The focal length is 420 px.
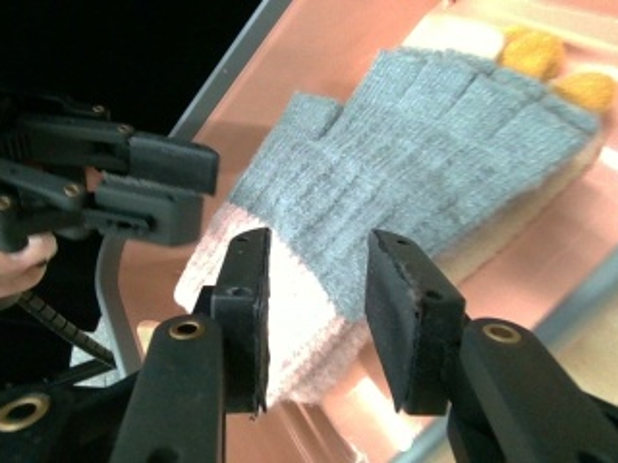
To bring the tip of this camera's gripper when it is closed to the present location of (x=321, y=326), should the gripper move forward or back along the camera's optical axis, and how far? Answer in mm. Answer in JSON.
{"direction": "forward", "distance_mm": 35}

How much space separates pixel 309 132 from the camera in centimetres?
18.8

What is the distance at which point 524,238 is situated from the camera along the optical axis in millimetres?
188

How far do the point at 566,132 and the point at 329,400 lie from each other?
15.9 centimetres

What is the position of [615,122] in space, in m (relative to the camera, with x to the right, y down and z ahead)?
(0.125, -0.045, 0.181)

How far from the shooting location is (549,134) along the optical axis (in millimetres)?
146

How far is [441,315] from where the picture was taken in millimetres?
69

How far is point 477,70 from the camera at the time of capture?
169 mm

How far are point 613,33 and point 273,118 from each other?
0.529 ft

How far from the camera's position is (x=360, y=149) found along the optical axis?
0.569 ft

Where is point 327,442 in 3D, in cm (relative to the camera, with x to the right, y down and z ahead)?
(0.9, 10.5, 20.9)

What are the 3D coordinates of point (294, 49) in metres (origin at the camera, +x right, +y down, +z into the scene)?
(-0.008, -0.098, 0.226)

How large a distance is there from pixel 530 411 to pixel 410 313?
0.079 feet

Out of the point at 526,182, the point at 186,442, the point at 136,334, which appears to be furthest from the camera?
the point at 136,334

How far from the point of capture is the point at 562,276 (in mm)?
176

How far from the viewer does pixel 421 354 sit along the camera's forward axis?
2.80 inches

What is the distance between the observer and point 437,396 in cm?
7.3

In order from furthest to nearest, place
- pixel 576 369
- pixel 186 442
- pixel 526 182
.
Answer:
pixel 576 369 > pixel 526 182 > pixel 186 442

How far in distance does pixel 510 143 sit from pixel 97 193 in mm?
150

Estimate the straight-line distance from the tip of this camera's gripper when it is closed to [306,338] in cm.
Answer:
4.6

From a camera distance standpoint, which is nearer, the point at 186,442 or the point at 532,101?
the point at 186,442

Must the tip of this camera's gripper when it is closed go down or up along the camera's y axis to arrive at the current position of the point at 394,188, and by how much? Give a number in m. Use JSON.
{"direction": "up", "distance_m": 0.025}

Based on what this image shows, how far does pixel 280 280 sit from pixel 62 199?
85 millimetres

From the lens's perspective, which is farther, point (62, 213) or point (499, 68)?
point (499, 68)

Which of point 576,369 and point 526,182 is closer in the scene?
point 526,182

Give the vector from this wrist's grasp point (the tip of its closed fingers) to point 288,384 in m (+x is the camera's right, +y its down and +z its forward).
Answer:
(-0.008, 0.048, 0.040)

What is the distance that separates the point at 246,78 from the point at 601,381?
0.205m
